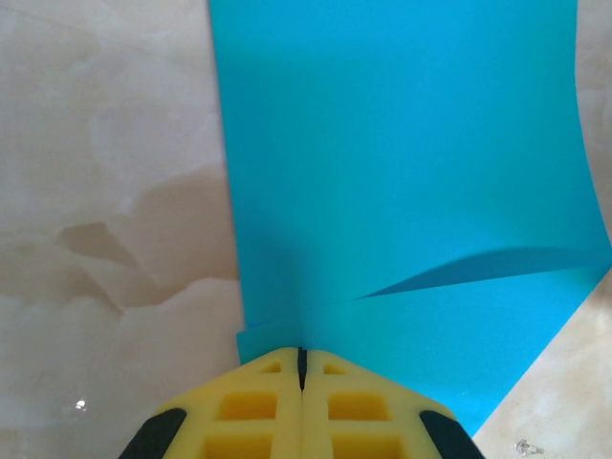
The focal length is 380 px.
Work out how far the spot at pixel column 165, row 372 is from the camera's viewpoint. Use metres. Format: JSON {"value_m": 0.087}
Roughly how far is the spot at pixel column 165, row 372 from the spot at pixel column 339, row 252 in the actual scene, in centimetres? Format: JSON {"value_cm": 5.0}
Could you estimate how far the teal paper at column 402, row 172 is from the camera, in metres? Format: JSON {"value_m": 0.095}
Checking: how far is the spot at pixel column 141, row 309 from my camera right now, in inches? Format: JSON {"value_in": 3.3}
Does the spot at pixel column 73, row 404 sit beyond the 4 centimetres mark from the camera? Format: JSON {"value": true}
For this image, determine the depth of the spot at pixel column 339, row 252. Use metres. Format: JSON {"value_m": 0.094}
